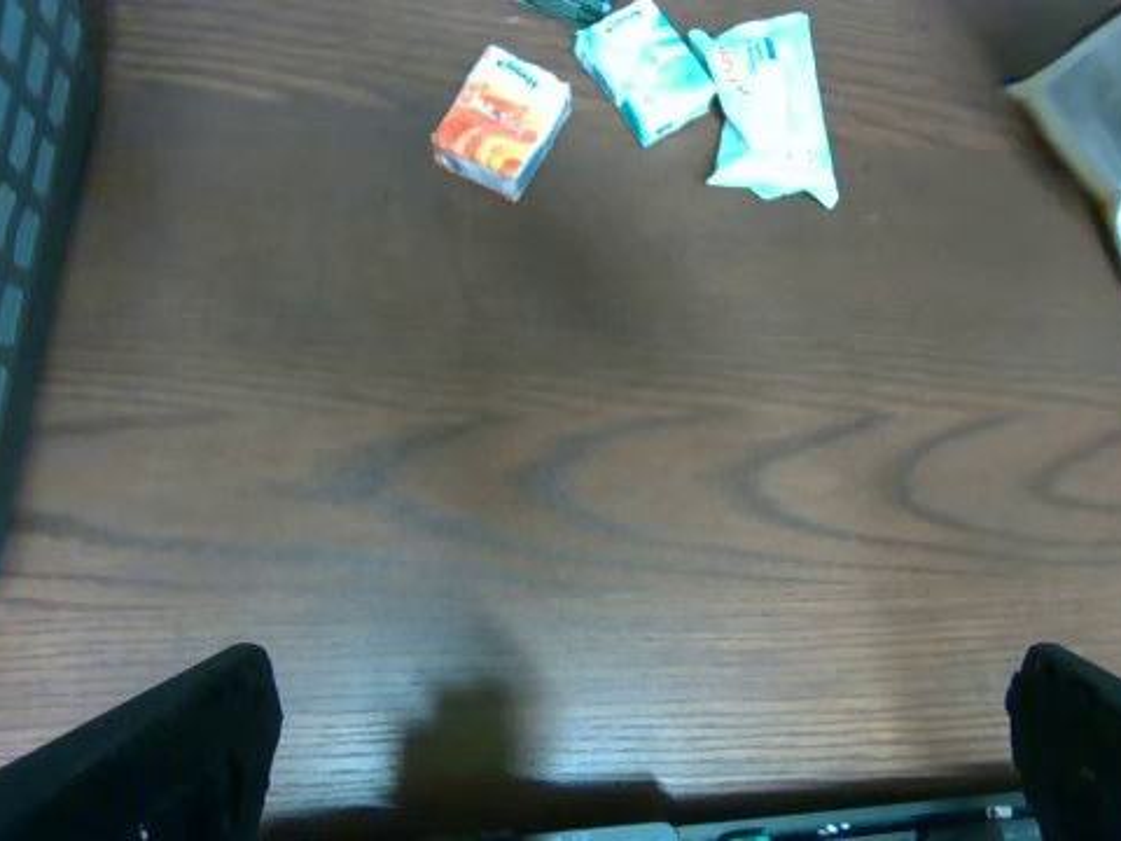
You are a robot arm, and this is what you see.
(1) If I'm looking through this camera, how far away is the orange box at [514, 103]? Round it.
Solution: 0.42 m.
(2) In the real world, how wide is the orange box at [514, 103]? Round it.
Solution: 0.06 m.
